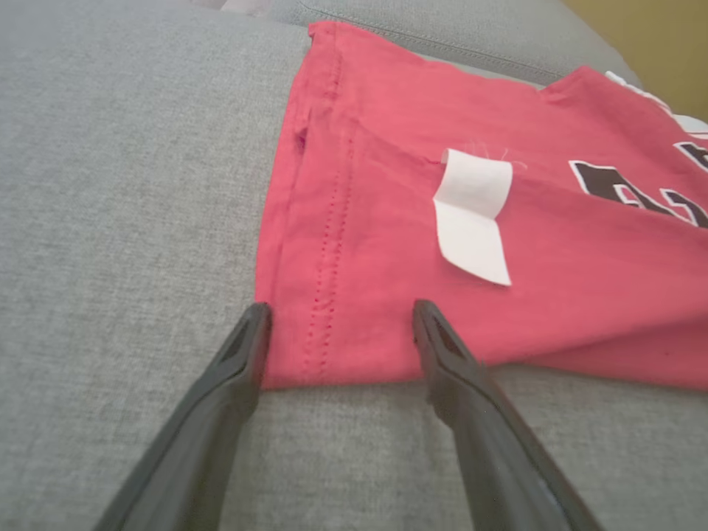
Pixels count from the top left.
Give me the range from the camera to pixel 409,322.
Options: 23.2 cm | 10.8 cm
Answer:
10.8 cm
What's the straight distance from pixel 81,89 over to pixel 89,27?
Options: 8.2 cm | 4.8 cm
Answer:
8.2 cm
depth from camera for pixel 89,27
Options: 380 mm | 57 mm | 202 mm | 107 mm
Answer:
202 mm
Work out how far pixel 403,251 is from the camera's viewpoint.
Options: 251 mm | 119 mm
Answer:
119 mm
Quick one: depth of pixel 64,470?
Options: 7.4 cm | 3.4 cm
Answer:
7.4 cm
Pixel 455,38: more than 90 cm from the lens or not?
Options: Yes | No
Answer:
No
